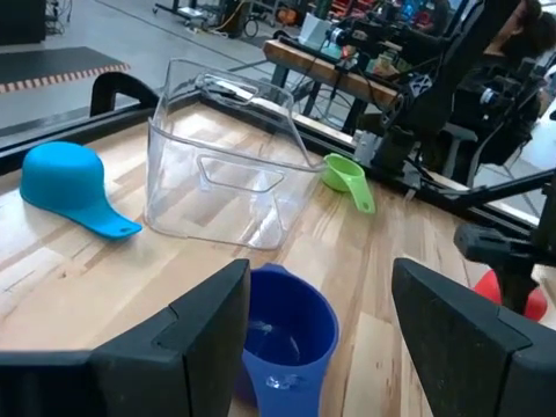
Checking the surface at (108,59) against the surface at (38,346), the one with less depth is the surface at (38,346).
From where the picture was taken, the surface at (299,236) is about 444 millimeters away.
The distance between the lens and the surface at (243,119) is 700 millimeters.
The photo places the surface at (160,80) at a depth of 3357 millimeters.
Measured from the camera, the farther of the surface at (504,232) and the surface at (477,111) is the surface at (477,111).
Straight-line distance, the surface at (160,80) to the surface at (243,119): 2990 millimeters.
